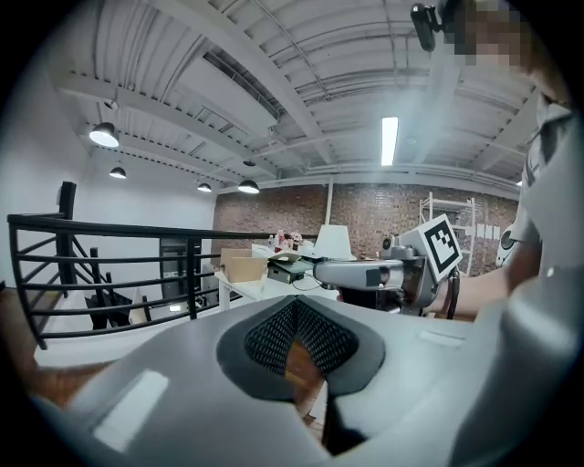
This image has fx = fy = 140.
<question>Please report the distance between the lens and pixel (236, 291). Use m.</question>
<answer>0.703m</answer>
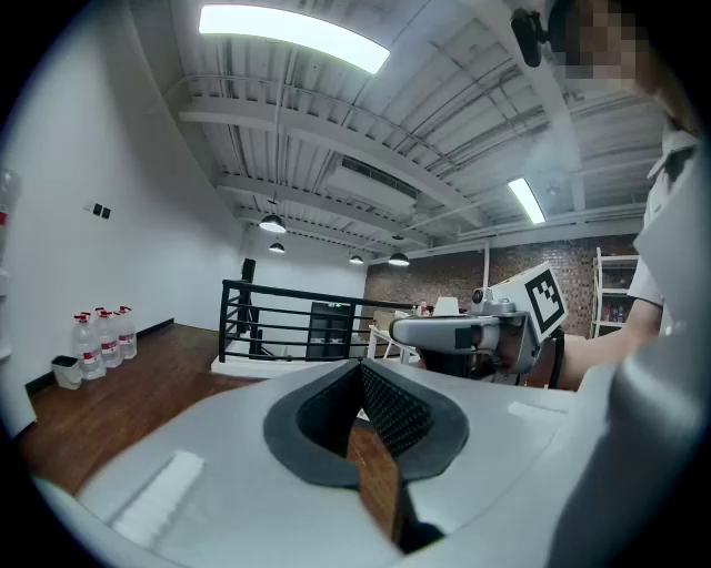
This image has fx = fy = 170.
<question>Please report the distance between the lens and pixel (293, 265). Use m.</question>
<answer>6.830m</answer>
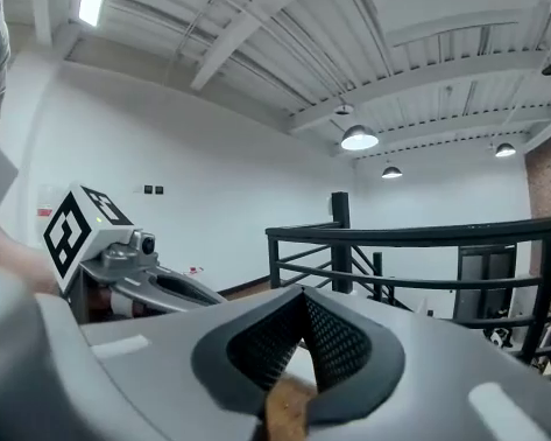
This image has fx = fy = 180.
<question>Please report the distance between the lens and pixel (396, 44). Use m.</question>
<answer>0.998m</answer>
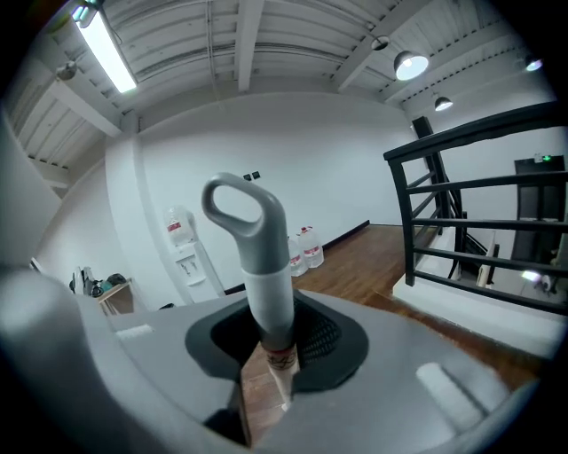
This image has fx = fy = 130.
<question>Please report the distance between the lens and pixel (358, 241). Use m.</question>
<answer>1.882m</answer>
